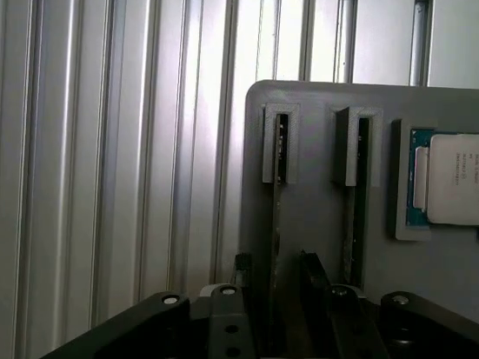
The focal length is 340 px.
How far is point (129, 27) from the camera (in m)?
0.178
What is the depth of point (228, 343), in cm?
7.8
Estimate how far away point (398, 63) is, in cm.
17.6
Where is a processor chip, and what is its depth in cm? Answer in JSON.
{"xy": [468, 188], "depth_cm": 15.7}
